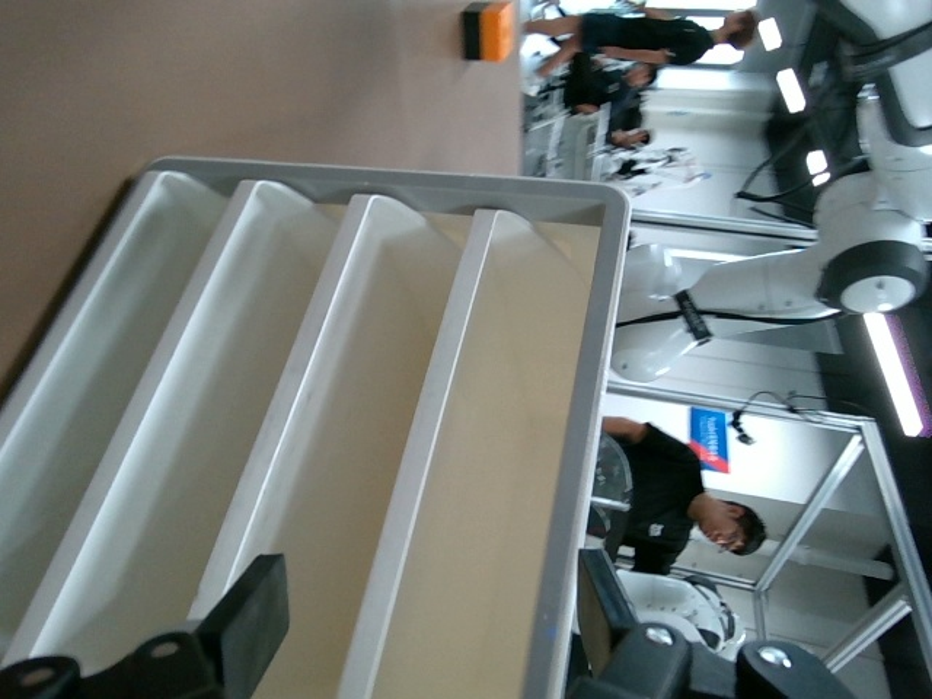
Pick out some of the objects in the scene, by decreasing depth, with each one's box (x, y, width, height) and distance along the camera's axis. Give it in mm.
- metal frame: [607, 380, 325, 297]; 1361 mm
- orange black block: [462, 1, 52, 62]; 838 mm

